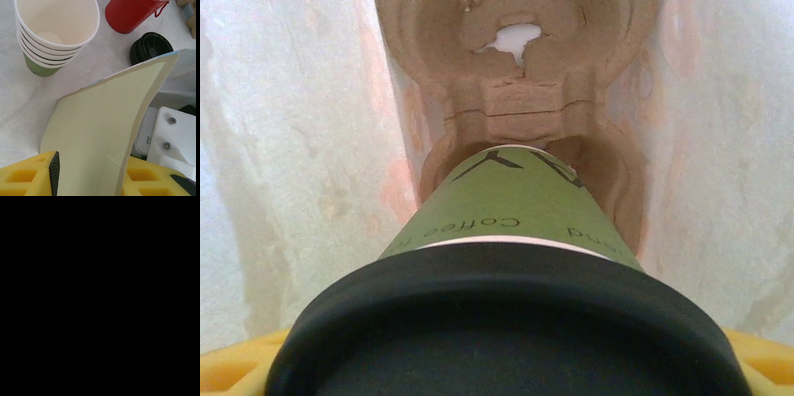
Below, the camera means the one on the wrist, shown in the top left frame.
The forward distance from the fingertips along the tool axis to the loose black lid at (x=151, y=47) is 0.312 m.
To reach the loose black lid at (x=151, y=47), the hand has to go right.
